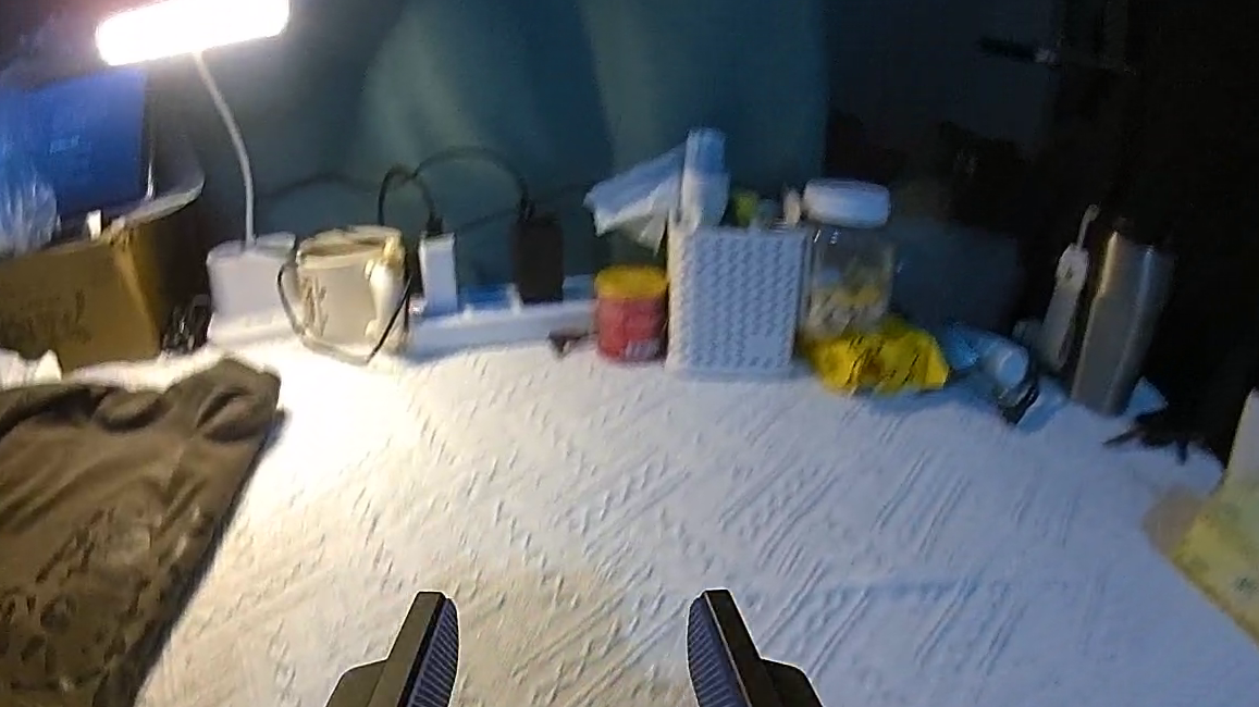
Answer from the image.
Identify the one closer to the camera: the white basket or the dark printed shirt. dark printed shirt
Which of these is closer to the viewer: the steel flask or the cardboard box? steel flask
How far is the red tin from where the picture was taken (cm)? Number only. 50.0
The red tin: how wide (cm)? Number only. 5.5
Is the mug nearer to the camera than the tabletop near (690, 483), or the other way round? tabletop
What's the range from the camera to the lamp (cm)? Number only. 36.9
